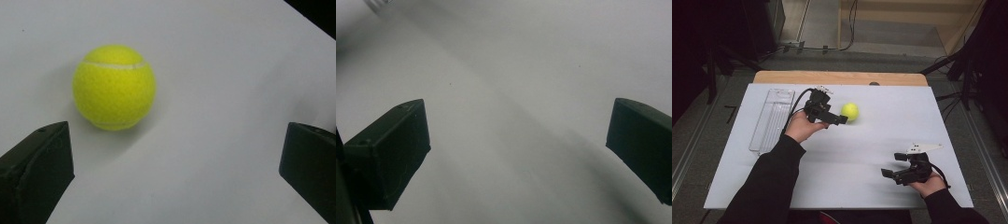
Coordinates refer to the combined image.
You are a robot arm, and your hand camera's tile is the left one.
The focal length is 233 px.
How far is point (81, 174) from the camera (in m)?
0.188
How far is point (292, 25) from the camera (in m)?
0.358
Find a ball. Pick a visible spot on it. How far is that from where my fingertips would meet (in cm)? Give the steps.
Where the fingertips would meet: pixel (171, 144), depth ≈ 11.4 cm
Ball: pixel (113, 87), depth ≈ 15.8 cm
Ahead = object depth - fingertip depth = 15.8 - 11.4 = 4.4 cm
Right of the fingertips ≈ -3.6 cm
Down from the fingertips ≈ -3.6 cm
Distance = √(ahead² + right² + down²) = √(4.4² + (-3.6)² + (-3.6)²) = 6.7 cm
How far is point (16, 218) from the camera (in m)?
0.062
